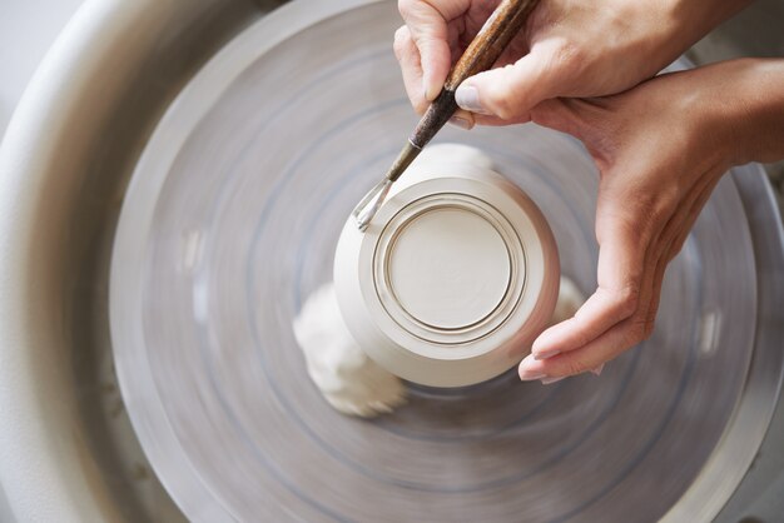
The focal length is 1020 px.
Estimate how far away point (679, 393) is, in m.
0.554
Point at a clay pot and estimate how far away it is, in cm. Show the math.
Position in the image: (450, 272)
Endpoints: (410, 379), (487, 159)
Size in pixels = √((487 - 410)² + (379 - 159)²) = 233 px
Real size ≈ 11.0 cm
Distance = focal length · real size / size in pixels = 1020 · 11.0 / 233 = 48.2 cm
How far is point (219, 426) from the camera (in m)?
0.555
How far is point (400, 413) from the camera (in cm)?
55.0
